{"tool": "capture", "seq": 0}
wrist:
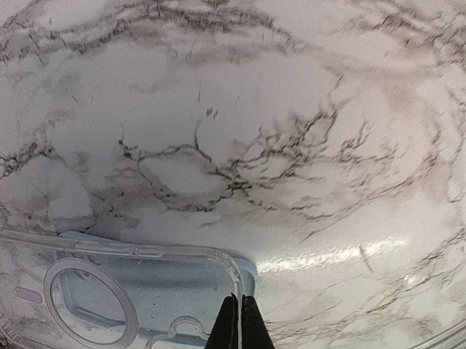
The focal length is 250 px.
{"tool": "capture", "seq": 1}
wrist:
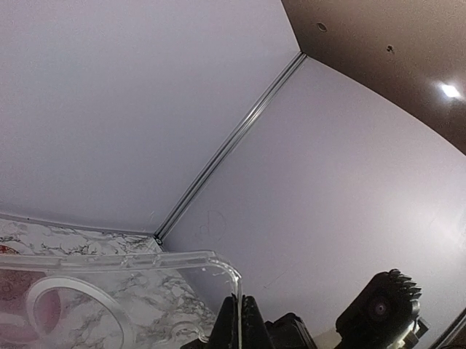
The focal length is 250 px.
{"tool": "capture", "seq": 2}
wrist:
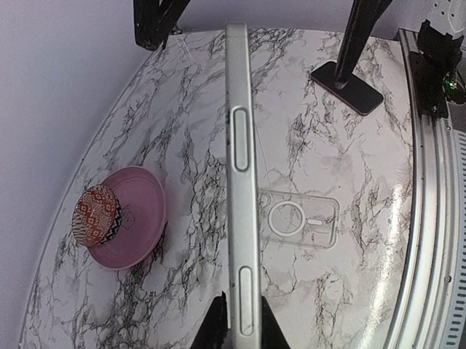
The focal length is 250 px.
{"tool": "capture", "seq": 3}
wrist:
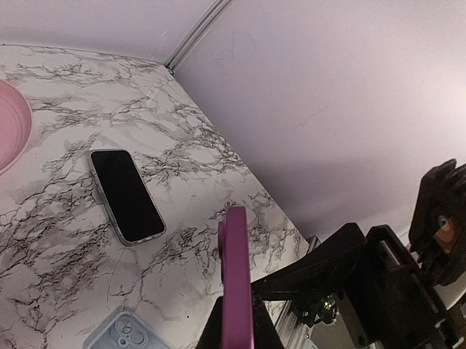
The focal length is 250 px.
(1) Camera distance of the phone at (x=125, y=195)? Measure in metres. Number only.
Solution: 0.315
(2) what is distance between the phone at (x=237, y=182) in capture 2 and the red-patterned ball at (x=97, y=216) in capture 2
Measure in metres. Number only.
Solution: 0.460
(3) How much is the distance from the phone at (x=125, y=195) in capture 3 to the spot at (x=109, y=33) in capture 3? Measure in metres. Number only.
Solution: 0.460
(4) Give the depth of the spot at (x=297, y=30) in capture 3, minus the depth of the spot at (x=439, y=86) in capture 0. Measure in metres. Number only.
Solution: 0.438
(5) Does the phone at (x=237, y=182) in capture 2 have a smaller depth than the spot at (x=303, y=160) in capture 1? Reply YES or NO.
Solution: YES
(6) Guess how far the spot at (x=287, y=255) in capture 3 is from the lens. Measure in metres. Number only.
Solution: 0.520
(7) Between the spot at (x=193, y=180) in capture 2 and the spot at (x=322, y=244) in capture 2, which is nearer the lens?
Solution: spot at (x=322, y=244) in capture 2
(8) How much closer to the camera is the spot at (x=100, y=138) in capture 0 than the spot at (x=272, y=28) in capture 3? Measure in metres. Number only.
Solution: 0.466
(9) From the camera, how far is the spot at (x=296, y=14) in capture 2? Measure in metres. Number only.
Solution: 0.572
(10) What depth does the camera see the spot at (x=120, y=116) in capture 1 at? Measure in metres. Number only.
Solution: 0.564
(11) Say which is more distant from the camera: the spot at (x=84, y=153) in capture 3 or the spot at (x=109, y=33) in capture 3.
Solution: spot at (x=109, y=33) in capture 3
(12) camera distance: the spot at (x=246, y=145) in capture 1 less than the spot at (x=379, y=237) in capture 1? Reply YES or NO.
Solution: NO
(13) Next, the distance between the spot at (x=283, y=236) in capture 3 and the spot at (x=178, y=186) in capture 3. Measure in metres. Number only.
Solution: 0.281
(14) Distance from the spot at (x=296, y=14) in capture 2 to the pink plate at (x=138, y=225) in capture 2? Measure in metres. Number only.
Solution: 0.664
